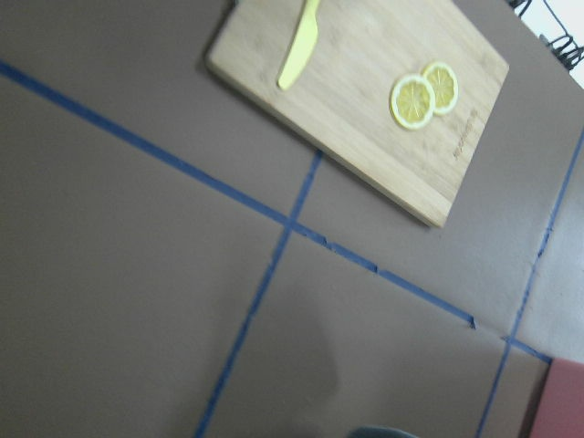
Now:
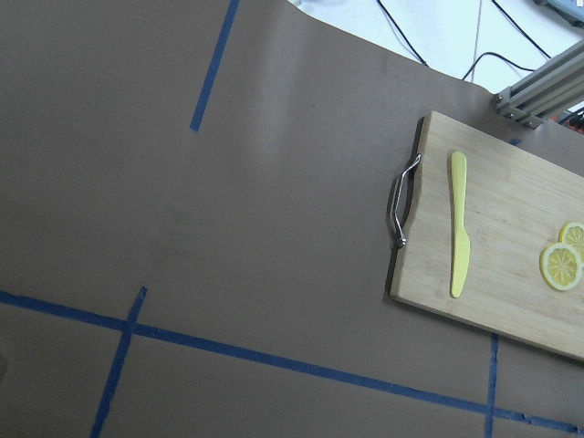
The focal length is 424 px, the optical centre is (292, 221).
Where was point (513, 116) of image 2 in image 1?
out of view
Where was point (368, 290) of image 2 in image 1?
[176, 46]
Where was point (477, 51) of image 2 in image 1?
out of view
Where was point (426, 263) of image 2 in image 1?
[258, 38]
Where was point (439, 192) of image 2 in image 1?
out of view
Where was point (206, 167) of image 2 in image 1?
out of view
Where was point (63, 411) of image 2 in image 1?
out of view
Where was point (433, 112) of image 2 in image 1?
out of view
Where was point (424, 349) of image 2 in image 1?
[231, 136]
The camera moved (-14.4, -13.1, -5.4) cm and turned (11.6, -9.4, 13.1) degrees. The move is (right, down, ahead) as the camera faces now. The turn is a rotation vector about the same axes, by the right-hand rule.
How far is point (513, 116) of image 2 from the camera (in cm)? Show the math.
In image 1: out of view, so can't triangulate
Depth ~ 57.1 cm
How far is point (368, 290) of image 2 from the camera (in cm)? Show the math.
In image 1: (176, 46)
Lens distortion: small
Without the rotation = (176, 46) rotated by (-11.6, 9.4, -13.1) degrees = (228, 164)
Shift in x = 228 - 368 = -140 px
Pixels from centre = 228 - 292 = -64 px
Depth = (focal length * move right - pixels from centre * move ahead) / shift = (424 * (-14.4) - (-64) * (-5.4)) / (-140) = (-6105.6 - 345.6) / (-140) = -6451.2 / (-140) = 46.1 cm
